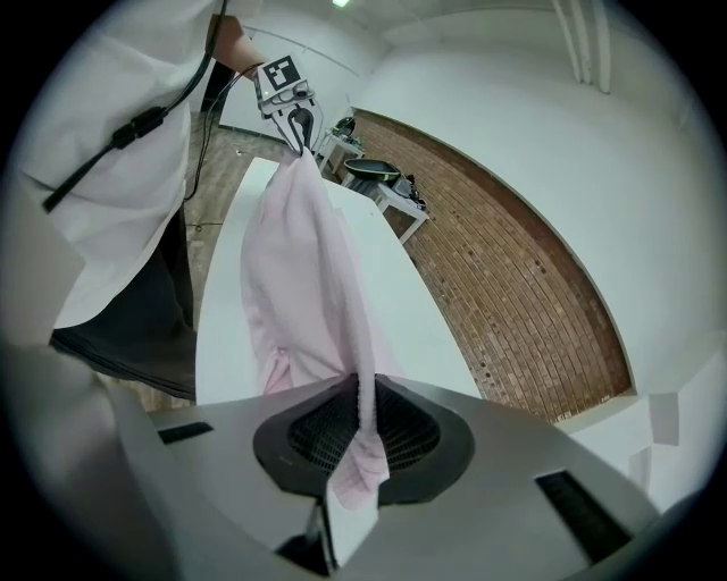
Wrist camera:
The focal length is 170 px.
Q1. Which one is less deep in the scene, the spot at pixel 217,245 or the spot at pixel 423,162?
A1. the spot at pixel 217,245

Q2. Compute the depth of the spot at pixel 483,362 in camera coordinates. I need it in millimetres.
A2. 1182 millimeters

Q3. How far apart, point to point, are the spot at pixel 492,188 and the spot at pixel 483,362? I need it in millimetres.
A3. 1434 millimeters

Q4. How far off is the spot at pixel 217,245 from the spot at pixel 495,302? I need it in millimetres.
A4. 1546 millimeters

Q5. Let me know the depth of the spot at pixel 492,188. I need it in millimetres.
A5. 1103 millimeters

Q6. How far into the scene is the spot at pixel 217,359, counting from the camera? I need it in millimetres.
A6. 163 millimeters

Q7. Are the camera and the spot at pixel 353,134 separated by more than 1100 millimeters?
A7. yes

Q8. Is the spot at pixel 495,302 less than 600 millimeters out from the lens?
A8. no

